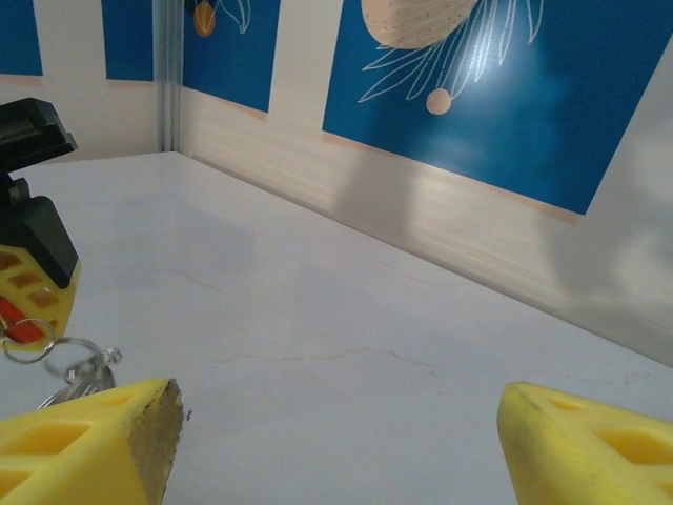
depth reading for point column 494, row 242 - 23 inches
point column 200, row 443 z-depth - 11 inches
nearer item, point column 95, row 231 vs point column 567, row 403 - point column 567, row 403
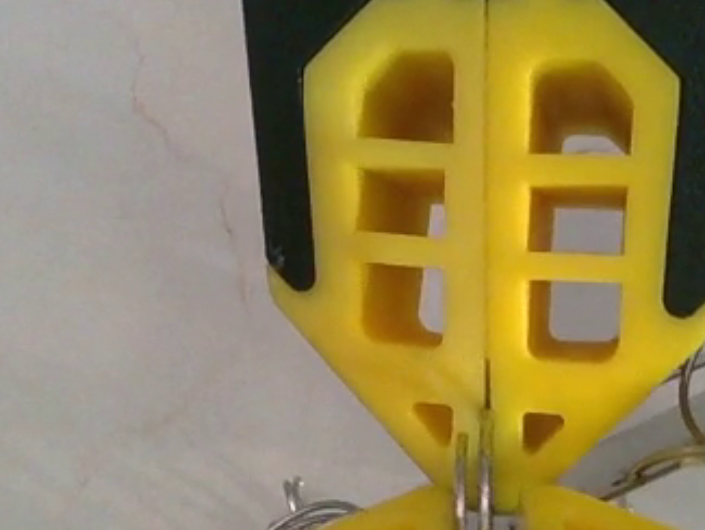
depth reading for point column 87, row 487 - 9 inches
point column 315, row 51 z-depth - 4 inches
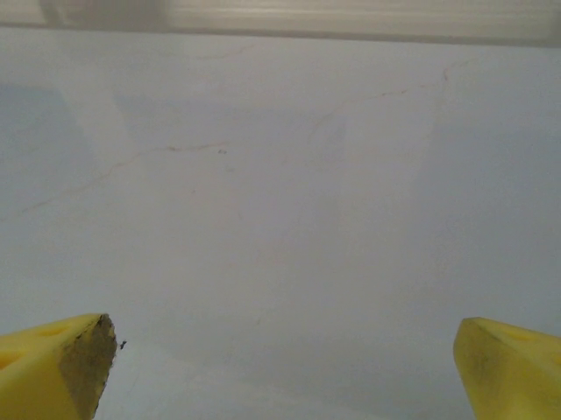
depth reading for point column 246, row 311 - 7 inches
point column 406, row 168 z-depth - 9 inches
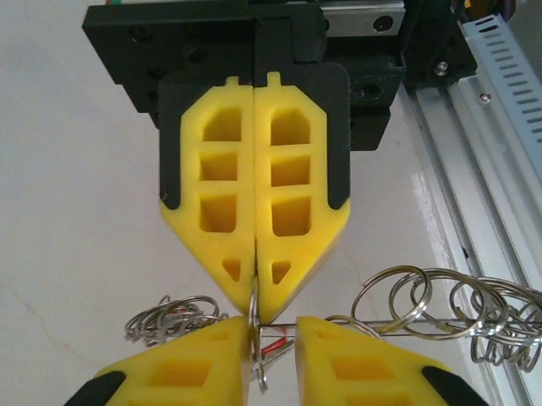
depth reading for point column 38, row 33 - 20 inches
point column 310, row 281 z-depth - 12 inches
